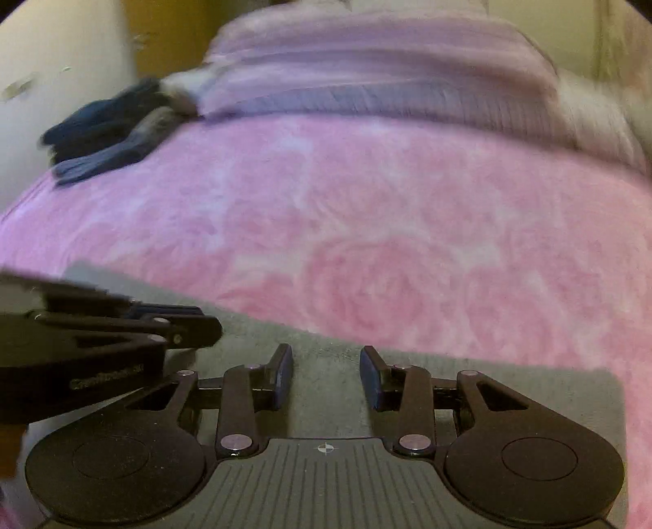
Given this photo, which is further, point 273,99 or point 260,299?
point 273,99

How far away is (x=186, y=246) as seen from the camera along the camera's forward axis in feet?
0.97

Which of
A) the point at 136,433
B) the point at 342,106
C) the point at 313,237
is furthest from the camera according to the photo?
the point at 342,106

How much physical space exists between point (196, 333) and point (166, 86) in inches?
29.28

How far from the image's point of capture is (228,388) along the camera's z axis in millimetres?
82

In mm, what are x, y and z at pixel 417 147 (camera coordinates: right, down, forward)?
(148, -193, 402)

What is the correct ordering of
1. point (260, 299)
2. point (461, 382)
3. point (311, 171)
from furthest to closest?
point (311, 171) > point (260, 299) > point (461, 382)

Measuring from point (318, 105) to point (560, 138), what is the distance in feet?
1.45

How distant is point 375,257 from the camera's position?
253 mm

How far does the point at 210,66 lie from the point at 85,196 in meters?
0.40

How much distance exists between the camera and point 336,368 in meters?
0.18

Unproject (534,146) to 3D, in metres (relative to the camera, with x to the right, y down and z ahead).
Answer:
(0.362, -0.220, 0.374)

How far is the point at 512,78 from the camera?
0.32 metres

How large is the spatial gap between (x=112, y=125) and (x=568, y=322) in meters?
0.79

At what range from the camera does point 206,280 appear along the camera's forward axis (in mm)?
255

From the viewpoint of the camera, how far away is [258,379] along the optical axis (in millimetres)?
95

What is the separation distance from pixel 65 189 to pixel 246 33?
54.7 cm

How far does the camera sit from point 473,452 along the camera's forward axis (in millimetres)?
50

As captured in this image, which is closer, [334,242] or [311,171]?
[334,242]

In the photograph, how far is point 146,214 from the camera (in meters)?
0.36

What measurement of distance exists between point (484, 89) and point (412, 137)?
0.507ft

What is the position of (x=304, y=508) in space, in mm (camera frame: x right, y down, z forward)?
(-2, 38, 40)
